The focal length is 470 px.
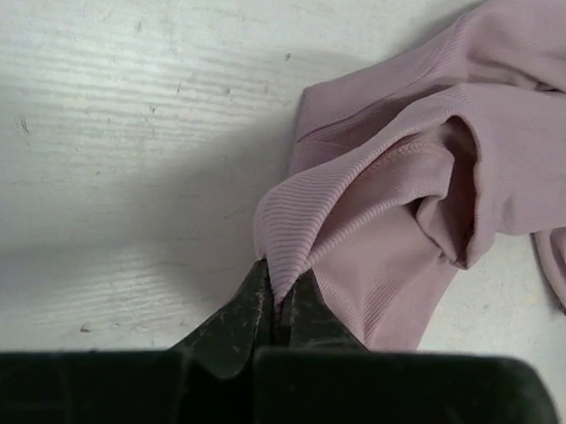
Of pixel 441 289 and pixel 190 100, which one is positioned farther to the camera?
pixel 441 289

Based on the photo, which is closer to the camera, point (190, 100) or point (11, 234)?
point (11, 234)

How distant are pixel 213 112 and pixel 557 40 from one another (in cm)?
22.1

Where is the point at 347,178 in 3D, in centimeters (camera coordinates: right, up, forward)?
(2.1, 1.1, 15.1)

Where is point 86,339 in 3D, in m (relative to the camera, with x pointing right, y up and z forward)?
(-0.079, -0.052, 0.190)

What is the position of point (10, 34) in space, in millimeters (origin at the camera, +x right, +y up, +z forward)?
(-91, 59, 160)

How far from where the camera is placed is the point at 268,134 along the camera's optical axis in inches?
8.50

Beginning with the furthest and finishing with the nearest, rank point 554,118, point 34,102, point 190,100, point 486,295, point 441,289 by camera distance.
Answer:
point 486,295
point 554,118
point 441,289
point 190,100
point 34,102

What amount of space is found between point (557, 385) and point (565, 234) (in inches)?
6.70

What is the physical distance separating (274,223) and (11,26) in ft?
0.368

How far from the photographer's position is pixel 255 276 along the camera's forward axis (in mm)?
128

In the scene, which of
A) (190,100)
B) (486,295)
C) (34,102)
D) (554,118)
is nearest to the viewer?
(34,102)

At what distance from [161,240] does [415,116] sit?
120mm

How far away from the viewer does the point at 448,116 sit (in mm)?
207

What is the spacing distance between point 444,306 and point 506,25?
17.6 cm

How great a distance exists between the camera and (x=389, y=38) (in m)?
0.242

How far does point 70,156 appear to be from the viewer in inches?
6.91

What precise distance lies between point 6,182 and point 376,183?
0.444 feet

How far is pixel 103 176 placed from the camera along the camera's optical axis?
0.599 ft

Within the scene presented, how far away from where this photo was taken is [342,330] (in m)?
0.090

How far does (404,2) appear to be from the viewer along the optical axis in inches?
9.58

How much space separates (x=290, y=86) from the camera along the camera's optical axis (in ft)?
0.712

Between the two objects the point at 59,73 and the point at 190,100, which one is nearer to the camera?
the point at 59,73
